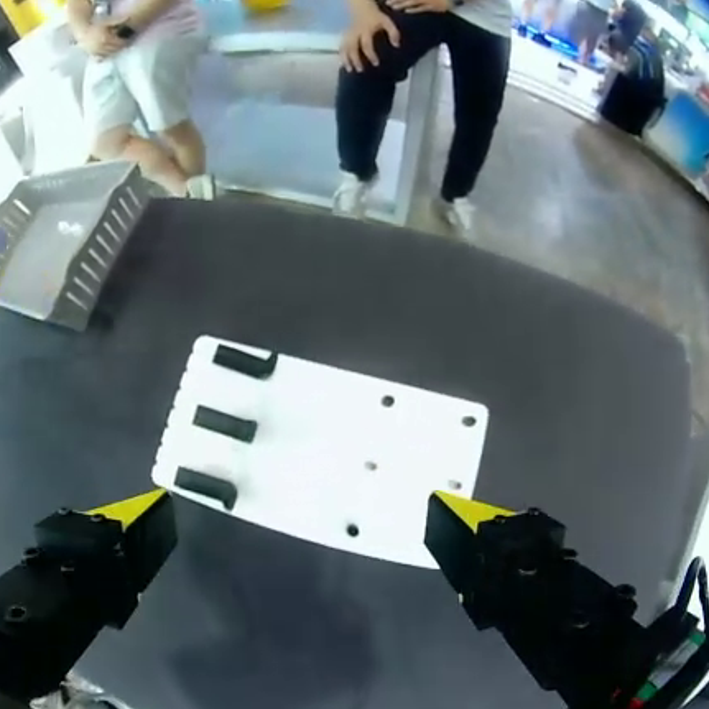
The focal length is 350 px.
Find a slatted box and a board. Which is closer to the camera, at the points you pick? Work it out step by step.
Slatted box: at (61, 234), depth ≈ 41.6 cm
Board: at (338, 458), depth ≈ 30.2 cm
Compare the depths: 30.2 < 41.6
Closer: board
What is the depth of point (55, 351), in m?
0.358
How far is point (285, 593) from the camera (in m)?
0.276
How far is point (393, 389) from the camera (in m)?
0.315
